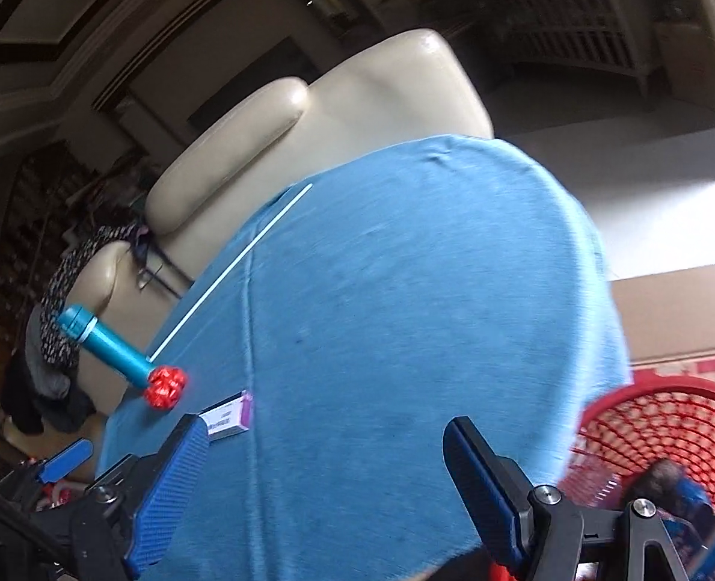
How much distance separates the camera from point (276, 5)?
11.358 ft

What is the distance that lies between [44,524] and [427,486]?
0.734ft

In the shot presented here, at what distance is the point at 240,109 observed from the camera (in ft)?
2.53

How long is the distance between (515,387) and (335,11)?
4.87 m

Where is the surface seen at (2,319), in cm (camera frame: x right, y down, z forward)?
(-260.9, 15.4, 178.3)

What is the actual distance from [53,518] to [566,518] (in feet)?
0.40

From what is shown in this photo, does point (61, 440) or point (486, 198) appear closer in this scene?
point (486, 198)

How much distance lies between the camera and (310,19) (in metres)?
3.64

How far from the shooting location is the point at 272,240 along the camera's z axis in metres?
0.72

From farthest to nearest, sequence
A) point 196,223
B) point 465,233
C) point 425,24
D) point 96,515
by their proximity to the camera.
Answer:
point 425,24 > point 196,223 > point 465,233 > point 96,515

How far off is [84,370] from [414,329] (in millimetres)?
1235

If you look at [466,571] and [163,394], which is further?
[163,394]

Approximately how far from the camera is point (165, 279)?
3.075 ft

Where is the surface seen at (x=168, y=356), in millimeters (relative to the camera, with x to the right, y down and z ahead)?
(-371, 127, 653)

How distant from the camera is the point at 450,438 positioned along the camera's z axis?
105mm

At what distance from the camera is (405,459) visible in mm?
246

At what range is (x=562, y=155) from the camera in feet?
4.43

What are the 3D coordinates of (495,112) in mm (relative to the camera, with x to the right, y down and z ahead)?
(859, -1084, 1964)

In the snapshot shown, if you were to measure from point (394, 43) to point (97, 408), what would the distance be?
1578mm

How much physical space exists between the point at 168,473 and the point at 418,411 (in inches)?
8.60

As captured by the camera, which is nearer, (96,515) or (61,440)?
(96,515)

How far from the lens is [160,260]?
91.4 cm

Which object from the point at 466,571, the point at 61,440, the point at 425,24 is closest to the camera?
the point at 466,571
